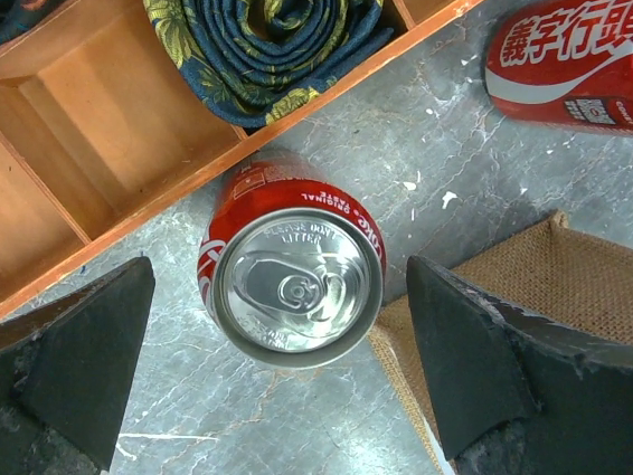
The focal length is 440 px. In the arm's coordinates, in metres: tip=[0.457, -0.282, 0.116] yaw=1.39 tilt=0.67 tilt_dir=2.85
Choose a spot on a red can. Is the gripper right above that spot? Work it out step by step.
Red can: at (561, 62)
Spot straight below the gripper: (277, 262)
Error right in the picture ≈ 0.119 m
Error up in the picture ≈ 0.068 m
Picture right, in the arm's axes = (cos(yaw), sin(yaw)) = (cos(1.39), sin(1.39)) = (0.180, 0.984)
Picture up, in the arm's axes = (-sin(yaw), cos(yaw)) = (-0.984, 0.180)
Move = error right · picture right + error up · picture up = 0.119 · (0.180, 0.984) + 0.068 · (-0.984, 0.180) = (-0.045, 0.129) m
New position = tip + move = (0.457, -0.282) + (-0.045, 0.129) = (0.412, -0.153) m
Distance to move = √((-0.045)² + 0.129²) = 0.137 m
Lined up (within 0.02 m)? 0.137 ≥ 0.02, so no
